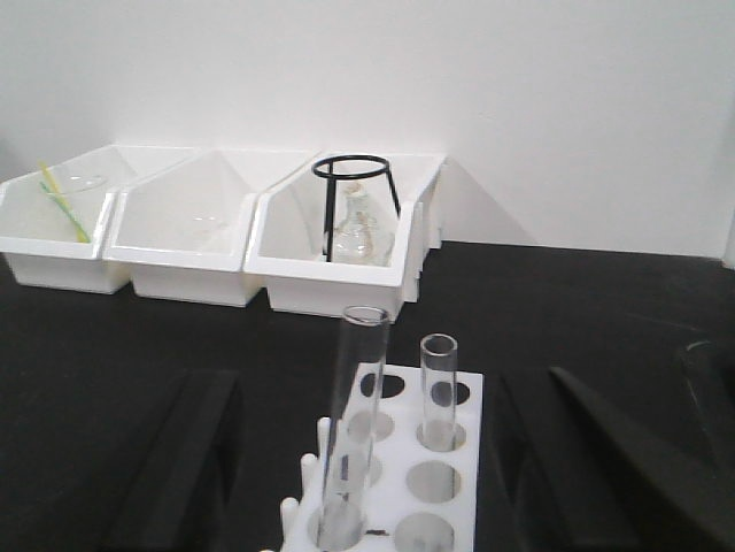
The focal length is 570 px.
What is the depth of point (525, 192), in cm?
66.8
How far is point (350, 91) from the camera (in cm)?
67.7
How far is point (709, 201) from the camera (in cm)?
61.8
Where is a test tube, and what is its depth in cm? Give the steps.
Position in the image: (438, 436)
Edge pixels: (437, 451), (439, 334)
Apparent size = √((439 - 437)² + (451 - 334)²) = 117 px
True size ≈ 5.4 cm
Depth = focal length × true size / apparent size = 570 × 5.4 / 117 = 26.3 cm
